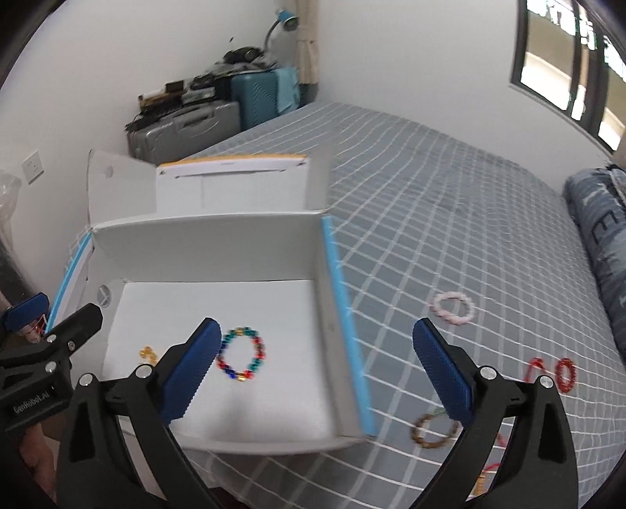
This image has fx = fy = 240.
What distance separates point (160, 150) from the camera?

625 mm

What depth does the camera see point (324, 182) at?

293 mm

Is point (427, 81) in front of point (302, 82), as seen from the camera? Answer yes or no.

Yes

